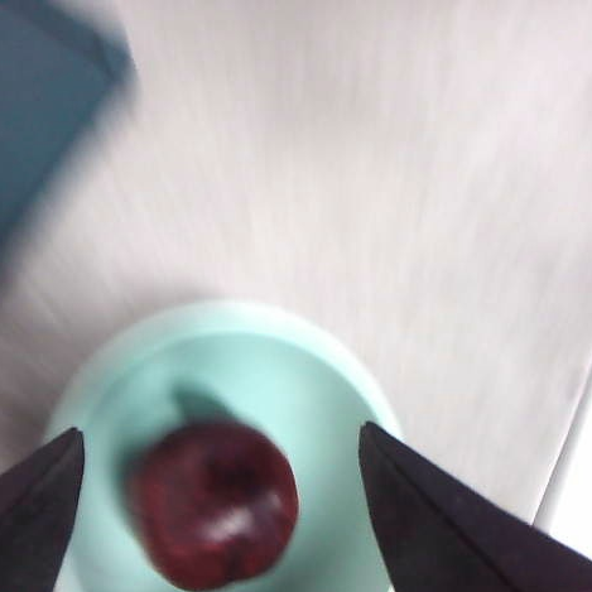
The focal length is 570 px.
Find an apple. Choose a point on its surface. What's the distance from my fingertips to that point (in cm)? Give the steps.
Where the fingertips would meet: at (228, 441), depth ≈ 12.3 cm
Apple: at (212, 499), depth ≈ 18.7 cm
Ahead = object depth − fingertip depth = 18.7 − 12.3 = 6.4 cm
Right of the fingertips ≈ -0.5 cm
Down from the fingertips ≈ 3.4 cm
Total distance = √(ahead² + right² + down²) = √(6.4² + (-0.5)² + 3.4²) = 7.3 cm
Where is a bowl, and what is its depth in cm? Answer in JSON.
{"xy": [260, 360], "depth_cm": 24.6}
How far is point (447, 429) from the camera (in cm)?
26.1
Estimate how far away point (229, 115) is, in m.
0.282
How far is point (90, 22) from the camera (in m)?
0.273
